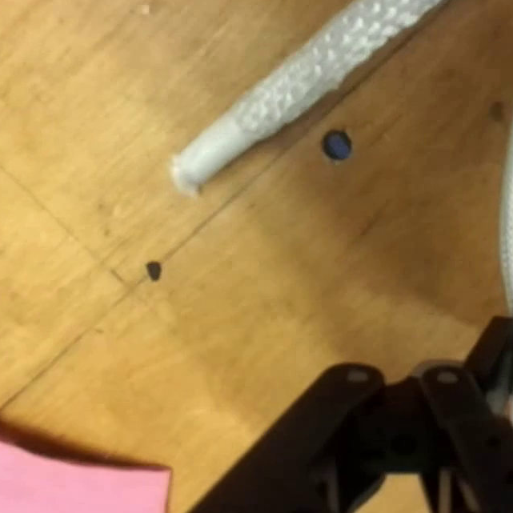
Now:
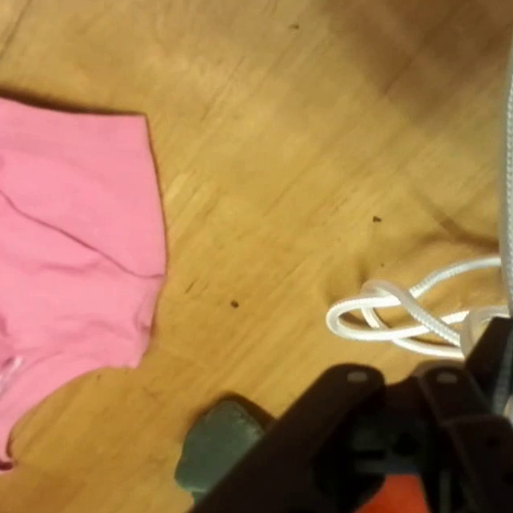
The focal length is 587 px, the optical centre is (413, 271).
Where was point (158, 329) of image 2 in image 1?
out of view
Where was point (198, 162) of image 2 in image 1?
out of view
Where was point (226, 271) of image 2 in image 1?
out of view
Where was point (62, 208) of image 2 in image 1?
out of view
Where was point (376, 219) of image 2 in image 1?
out of view
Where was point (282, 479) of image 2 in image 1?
on the gripper
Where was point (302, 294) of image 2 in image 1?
out of view
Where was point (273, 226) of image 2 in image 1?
out of view
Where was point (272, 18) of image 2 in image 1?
hidden
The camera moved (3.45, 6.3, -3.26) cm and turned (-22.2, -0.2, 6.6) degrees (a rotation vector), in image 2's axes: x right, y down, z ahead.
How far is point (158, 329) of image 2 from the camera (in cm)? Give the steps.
Match in image 1: out of view, so can't triangulate
Depth by eye: about 32.7 cm
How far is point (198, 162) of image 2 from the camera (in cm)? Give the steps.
Match in image 1: out of view, so can't triangulate
Depth by eye: about 26.7 cm
